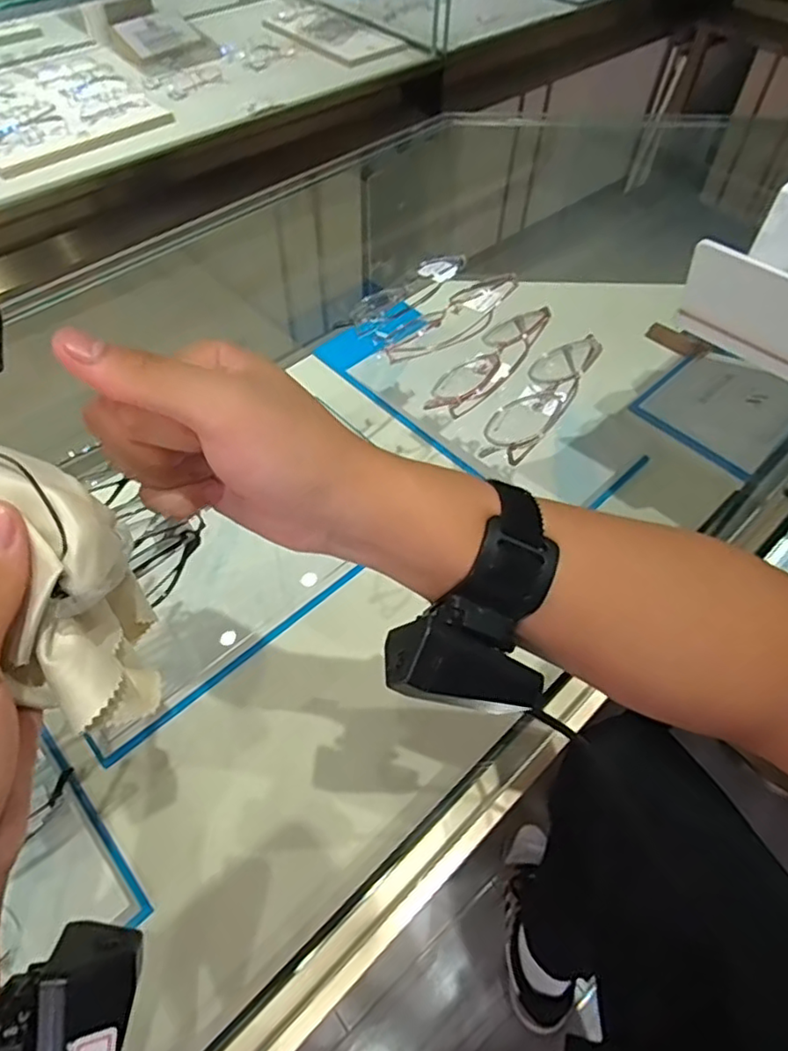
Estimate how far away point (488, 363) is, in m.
0.47
